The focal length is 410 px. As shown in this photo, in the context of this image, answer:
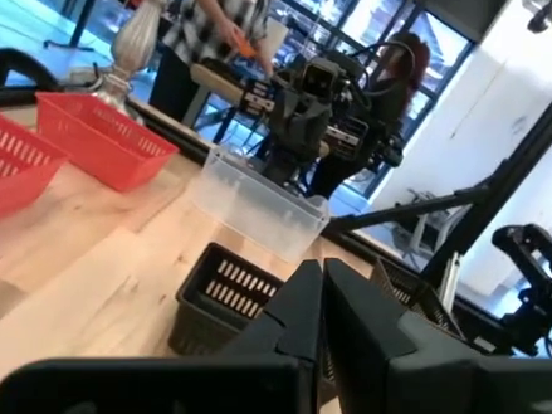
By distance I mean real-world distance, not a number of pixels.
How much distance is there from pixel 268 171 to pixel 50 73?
1.221ft

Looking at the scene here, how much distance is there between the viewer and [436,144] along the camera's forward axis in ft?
14.733

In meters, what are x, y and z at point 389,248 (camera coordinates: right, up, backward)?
(0.262, -0.096, -0.939)

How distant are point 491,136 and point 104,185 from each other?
15.100 feet

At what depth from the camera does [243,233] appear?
2.000 ft

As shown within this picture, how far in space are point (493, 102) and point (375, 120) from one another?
2801 millimetres

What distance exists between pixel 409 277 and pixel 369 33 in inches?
173.71

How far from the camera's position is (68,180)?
1.554 feet

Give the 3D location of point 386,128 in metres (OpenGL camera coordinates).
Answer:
(0.612, 0.430, -2.238)

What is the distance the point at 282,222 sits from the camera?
1.974 ft

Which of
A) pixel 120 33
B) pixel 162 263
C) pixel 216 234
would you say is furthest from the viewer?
pixel 120 33

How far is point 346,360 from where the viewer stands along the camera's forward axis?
80mm

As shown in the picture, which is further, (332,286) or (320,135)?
(320,135)

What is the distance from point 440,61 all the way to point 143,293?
485.1 centimetres

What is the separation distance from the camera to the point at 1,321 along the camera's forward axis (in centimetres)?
27.8

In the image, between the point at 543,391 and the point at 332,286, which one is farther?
the point at 332,286

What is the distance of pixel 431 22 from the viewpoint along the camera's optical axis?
4488 millimetres

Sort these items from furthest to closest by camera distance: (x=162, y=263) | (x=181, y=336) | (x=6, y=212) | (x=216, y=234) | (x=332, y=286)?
(x=216, y=234)
(x=162, y=263)
(x=6, y=212)
(x=181, y=336)
(x=332, y=286)

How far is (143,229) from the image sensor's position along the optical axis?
1.543 feet

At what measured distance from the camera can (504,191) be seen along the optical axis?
0.749 metres

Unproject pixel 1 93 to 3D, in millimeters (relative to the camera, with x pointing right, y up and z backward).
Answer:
(-364, 150, -542)

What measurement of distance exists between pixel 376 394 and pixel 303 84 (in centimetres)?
56.1

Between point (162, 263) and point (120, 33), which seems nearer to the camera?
point (162, 263)
